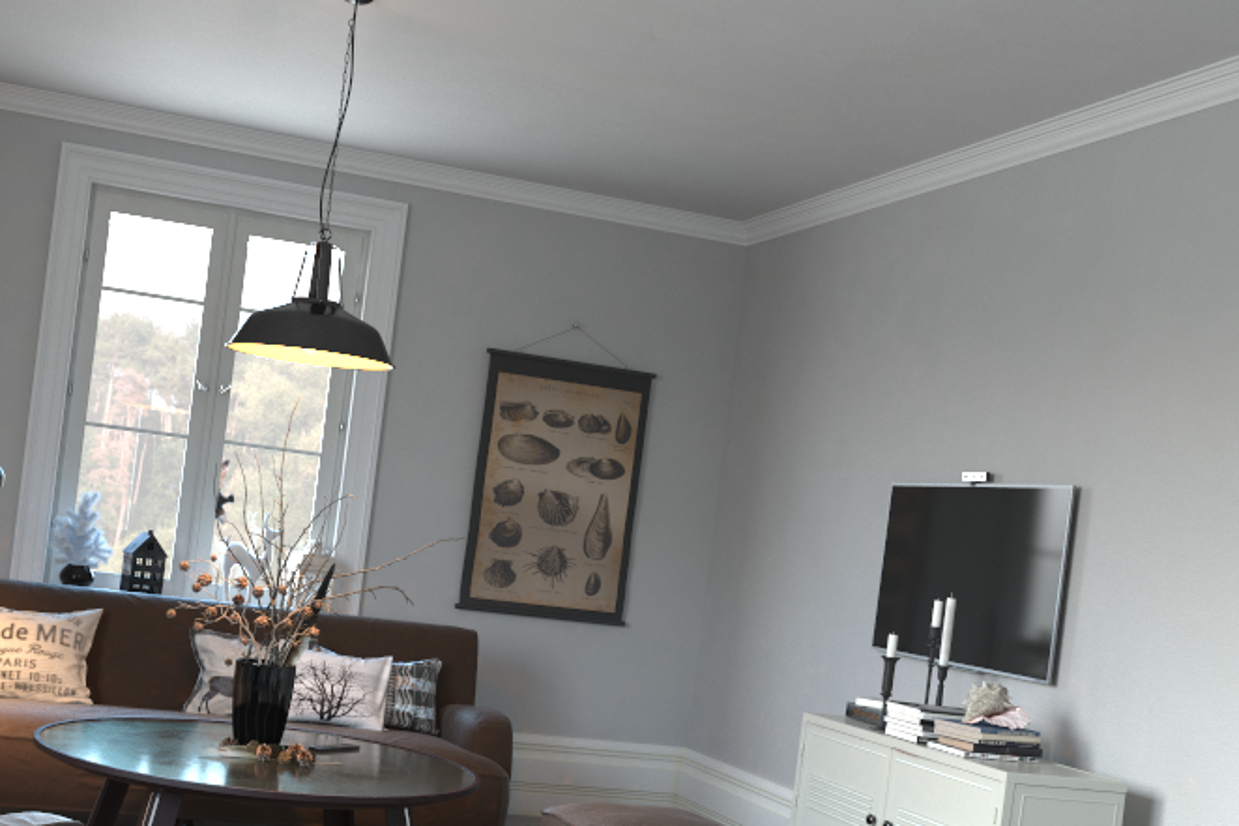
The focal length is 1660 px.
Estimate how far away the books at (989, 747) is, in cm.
476.9
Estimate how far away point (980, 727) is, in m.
4.755
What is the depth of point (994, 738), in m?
4.757
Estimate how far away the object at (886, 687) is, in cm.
517.2
